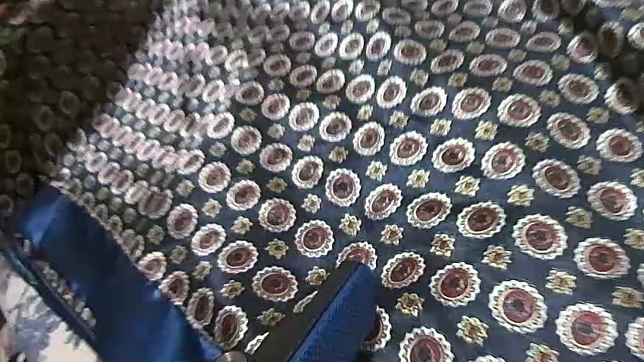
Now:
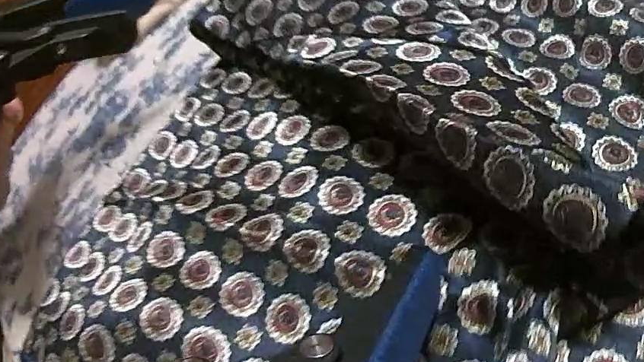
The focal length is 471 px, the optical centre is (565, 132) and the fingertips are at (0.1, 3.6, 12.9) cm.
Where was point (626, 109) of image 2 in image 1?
[510, 9]
